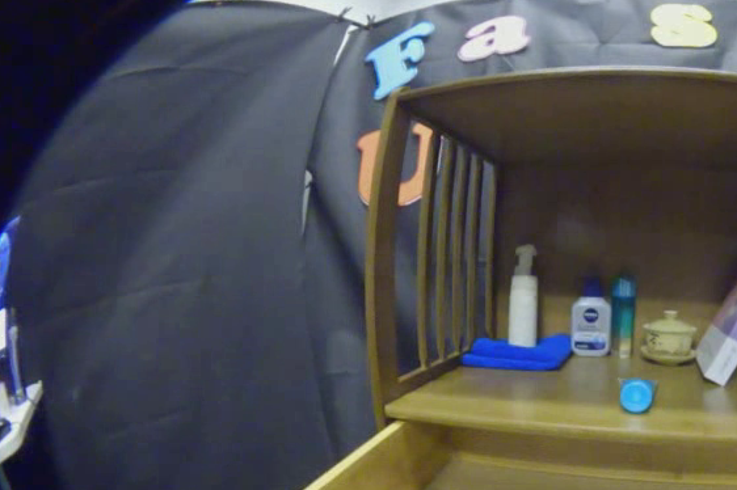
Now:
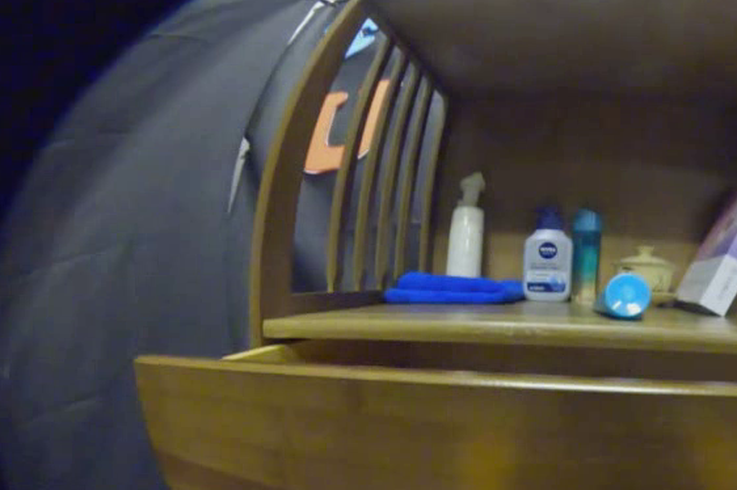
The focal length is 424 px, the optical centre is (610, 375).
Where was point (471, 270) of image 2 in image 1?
[529, 332]
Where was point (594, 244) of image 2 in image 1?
[630, 306]
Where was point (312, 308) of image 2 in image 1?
[410, 388]
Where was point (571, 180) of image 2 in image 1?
[609, 244]
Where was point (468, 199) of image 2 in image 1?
[523, 266]
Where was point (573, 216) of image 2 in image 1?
[611, 284]
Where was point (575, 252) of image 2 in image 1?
[613, 315]
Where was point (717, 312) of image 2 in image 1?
[719, 383]
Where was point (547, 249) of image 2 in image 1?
[590, 314]
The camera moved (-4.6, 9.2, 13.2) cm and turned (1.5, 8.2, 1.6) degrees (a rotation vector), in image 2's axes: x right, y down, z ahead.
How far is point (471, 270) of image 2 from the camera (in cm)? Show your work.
In image 1: (529, 332)
Lens distortion: too large to triangulate
Depth by eye ≈ 50.0 cm
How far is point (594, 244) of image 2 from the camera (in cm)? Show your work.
In image 1: (630, 306)
Lens distortion: too large to triangulate
Depth by eye ≈ 53.1 cm
